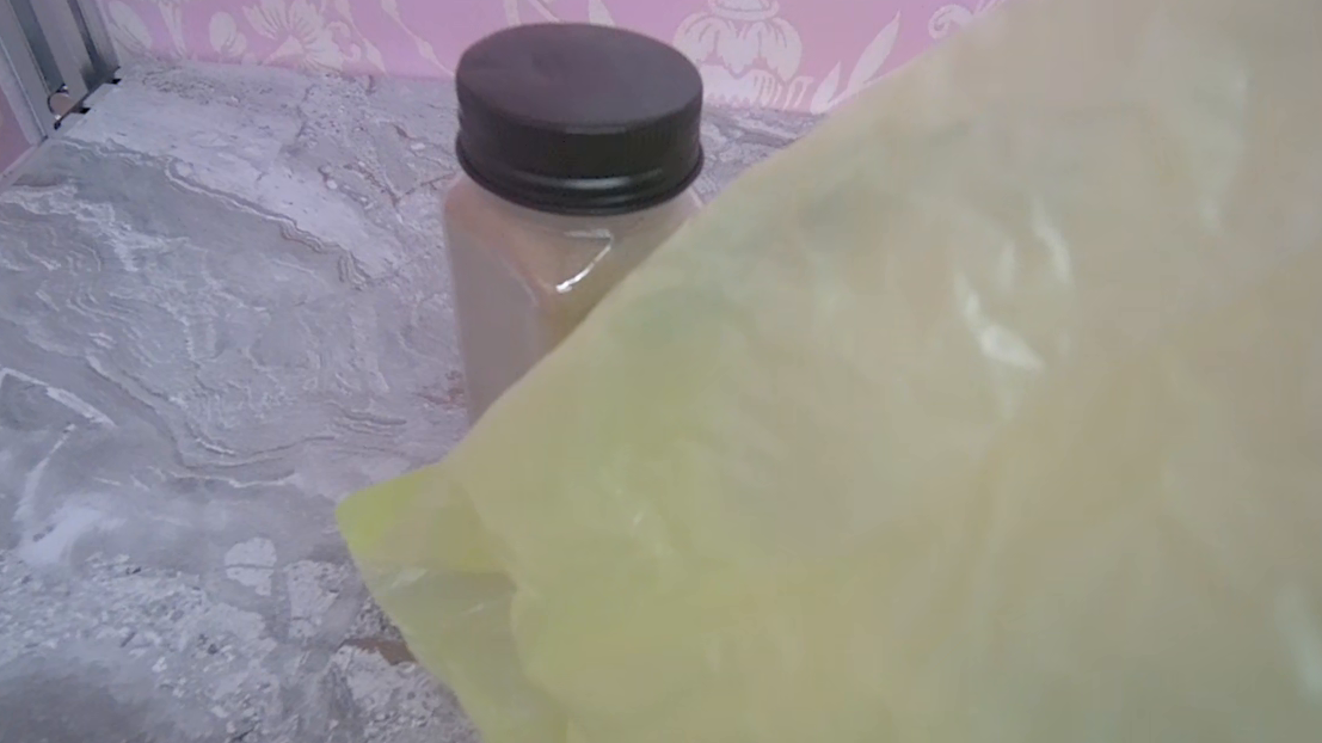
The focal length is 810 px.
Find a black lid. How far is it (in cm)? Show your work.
Pixel: (577, 100)
Endpoints: (460, 118), (700, 118)
Size in pixels = 700 − 460 = 240 px
True size ≈ 4.0 cm
Depth = focal length × true size ÷ size in pixels = 810 × 4.0 ÷ 240 = 13.5 cm
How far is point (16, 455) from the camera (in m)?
0.206
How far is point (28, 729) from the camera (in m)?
0.162
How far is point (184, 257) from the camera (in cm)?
26.8
